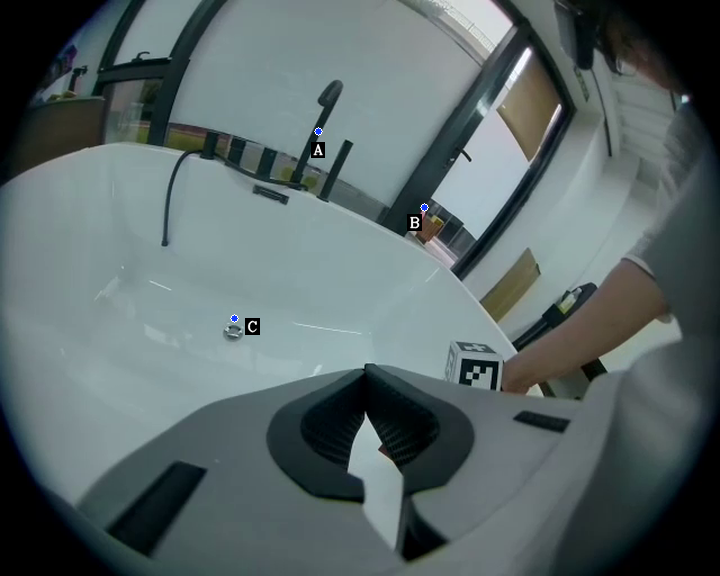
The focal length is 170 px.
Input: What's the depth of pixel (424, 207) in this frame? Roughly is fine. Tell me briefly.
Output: Around 102 centimetres.
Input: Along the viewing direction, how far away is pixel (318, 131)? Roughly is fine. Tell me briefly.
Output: The camera is 37 centimetres from pixel (318, 131).
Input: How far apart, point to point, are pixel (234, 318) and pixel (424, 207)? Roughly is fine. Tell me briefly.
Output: ~118 centimetres
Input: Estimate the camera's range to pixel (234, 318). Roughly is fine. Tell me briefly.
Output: Maybe 49 centimetres.
